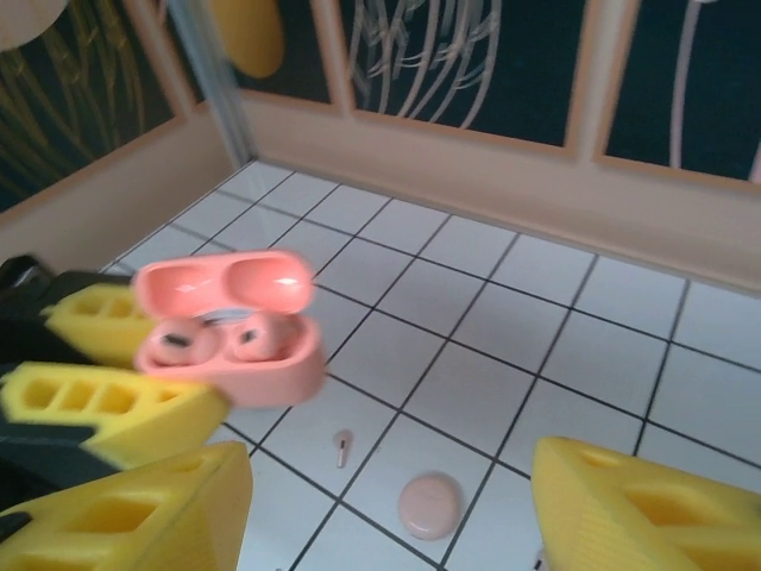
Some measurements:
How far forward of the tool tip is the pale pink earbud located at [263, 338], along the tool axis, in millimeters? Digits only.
50
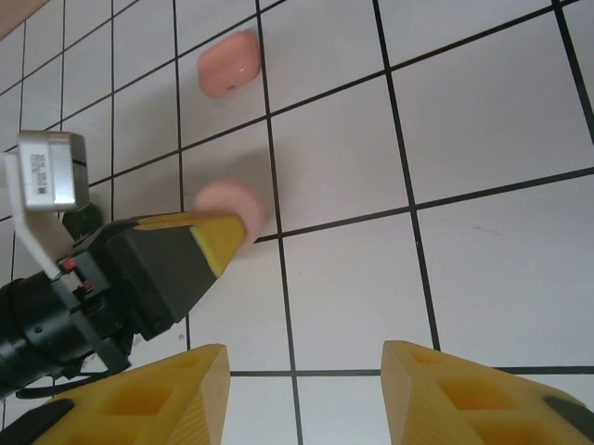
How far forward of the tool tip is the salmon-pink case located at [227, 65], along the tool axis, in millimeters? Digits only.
263
